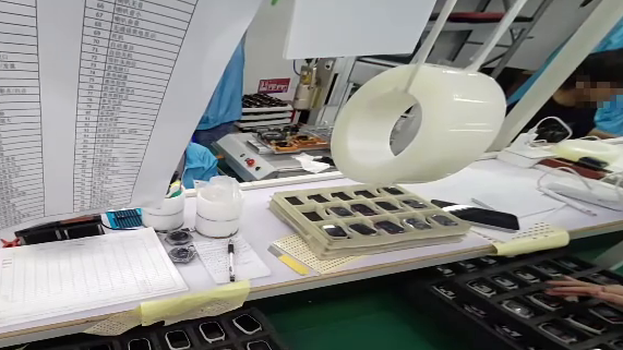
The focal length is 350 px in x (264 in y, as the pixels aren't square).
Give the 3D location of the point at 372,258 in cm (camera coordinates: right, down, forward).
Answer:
(11.2, 20.5, 71.3)

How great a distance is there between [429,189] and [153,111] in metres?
0.83

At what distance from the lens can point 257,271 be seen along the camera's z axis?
585mm

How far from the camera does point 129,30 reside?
223 millimetres

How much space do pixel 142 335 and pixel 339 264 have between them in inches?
15.65

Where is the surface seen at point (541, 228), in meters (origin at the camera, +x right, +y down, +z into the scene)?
(0.449, 0.167, 0.949)

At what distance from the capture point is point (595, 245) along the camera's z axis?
4.075 feet

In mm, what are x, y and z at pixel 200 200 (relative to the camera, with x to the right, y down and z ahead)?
(-194, 52, 636)

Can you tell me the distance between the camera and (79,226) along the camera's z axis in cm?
54.6

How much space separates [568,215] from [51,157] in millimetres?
1091

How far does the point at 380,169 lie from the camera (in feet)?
1.22

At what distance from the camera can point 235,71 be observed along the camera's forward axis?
2016mm

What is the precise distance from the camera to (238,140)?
148.7 cm

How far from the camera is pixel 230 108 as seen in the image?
2.13 meters

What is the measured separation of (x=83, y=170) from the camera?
0.830ft

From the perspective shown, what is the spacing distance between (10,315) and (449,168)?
1.885 feet
